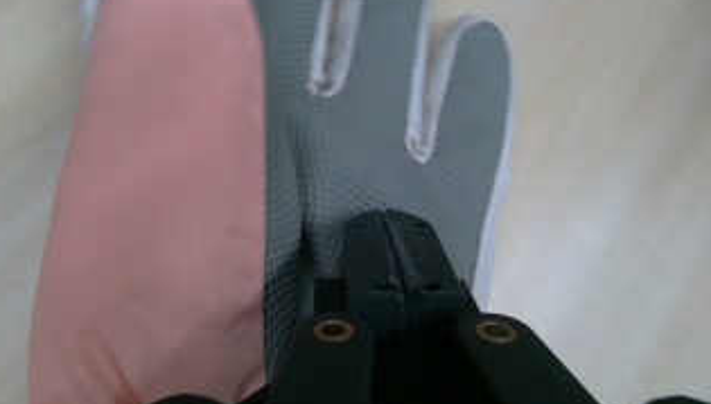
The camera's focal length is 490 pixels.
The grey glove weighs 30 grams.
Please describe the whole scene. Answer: A grey glove with pale edging lies on a light, cream-coloured surface, with a smooth pink piece of fabric covering its left side. The black jaws of a gripper reach in from the bottom of the photo, over the lower part of the glove.
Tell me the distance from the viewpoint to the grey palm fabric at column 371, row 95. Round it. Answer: 14 centimeters
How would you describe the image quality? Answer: Slightly soft and low in resolution
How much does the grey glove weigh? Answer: The grey glove weighs 30 grams.
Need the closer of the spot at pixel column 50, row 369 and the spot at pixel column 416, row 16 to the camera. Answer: the spot at pixel column 50, row 369
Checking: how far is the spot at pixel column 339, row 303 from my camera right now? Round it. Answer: 9 centimeters
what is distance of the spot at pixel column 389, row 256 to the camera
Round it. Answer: 9 centimeters
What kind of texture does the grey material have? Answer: A fine, bumpy, dimpled texture
